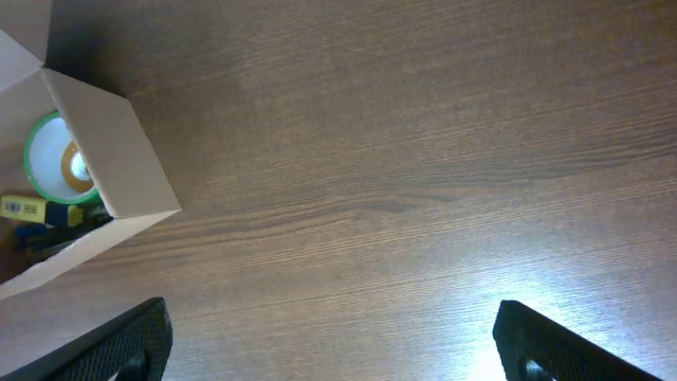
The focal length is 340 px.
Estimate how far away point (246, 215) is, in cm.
36.2
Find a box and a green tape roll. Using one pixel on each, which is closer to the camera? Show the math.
Box: pixel (38, 91), depth ≈ 29.9 cm
Green tape roll: pixel (50, 138), depth ≈ 33.9 cm
Compare the depths: 29.9 < 33.9
Answer: box
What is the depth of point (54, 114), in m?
0.329
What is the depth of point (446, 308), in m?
0.345
